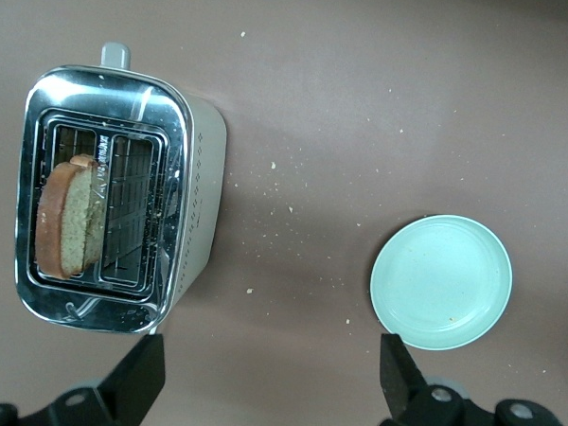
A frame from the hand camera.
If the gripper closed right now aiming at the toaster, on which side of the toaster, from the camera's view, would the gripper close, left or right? right
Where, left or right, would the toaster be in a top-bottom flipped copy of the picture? left
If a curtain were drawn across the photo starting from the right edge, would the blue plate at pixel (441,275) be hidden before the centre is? yes
